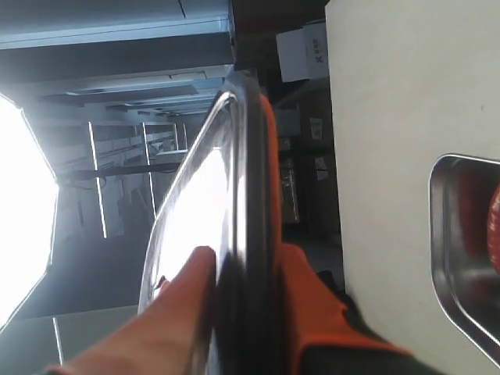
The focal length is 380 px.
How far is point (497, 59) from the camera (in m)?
0.334
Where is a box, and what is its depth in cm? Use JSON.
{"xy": [454, 234], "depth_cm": 34.9}
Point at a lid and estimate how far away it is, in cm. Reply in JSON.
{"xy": [243, 156], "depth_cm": 10.5}
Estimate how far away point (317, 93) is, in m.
1.858
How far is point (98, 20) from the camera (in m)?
2.081
